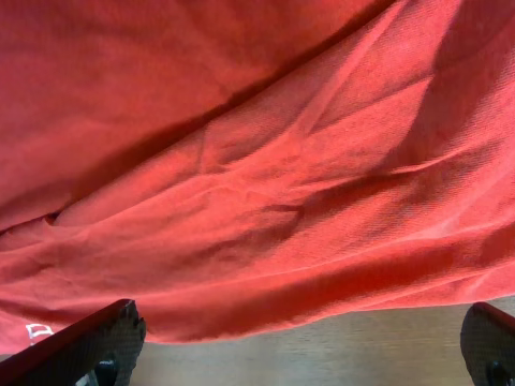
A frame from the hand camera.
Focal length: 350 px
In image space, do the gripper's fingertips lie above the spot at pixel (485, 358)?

Yes

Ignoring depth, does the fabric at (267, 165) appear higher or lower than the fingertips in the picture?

Higher

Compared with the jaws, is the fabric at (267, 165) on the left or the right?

Left

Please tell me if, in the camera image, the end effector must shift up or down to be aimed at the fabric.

Up

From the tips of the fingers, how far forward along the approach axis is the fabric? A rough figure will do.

9 cm

